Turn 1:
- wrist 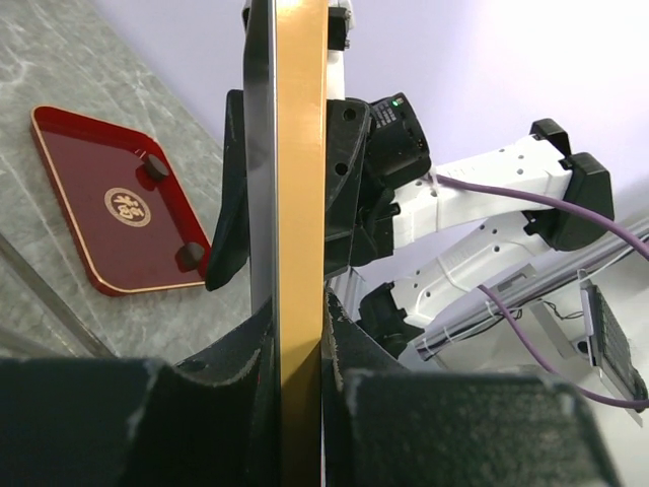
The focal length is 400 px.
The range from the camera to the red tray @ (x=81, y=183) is forty-three centimetres.
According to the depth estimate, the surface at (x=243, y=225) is twenty-one centimetres from the camera.
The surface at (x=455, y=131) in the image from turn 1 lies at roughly seventy-two centimetres from the camera.
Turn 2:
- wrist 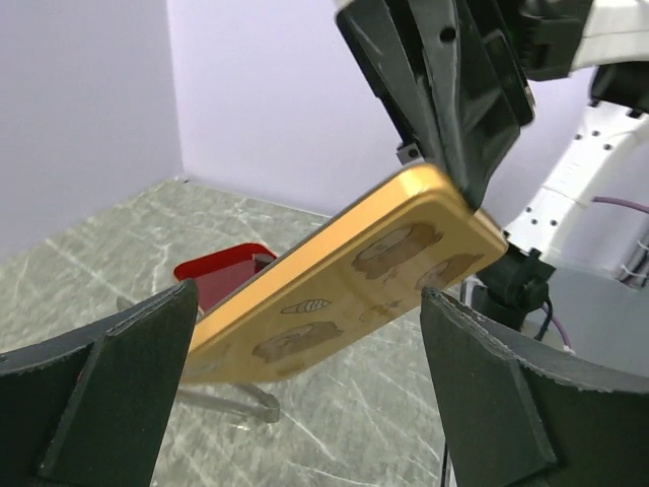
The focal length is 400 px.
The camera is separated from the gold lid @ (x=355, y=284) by nineteen centimetres.
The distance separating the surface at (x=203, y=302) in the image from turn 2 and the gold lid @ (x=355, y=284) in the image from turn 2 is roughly forty-five centimetres.
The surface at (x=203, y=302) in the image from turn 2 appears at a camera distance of fifty-nine centimetres.
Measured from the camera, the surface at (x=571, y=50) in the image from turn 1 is sixty-four centimetres away.
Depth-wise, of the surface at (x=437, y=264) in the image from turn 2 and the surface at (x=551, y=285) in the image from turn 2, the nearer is the surface at (x=437, y=264) in the image from turn 2.
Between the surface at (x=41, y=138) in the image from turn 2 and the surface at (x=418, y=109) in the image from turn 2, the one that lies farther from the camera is the surface at (x=41, y=138) in the image from turn 2.
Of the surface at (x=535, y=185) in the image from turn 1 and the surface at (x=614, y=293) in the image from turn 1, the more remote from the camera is the surface at (x=614, y=293) in the image from turn 1.
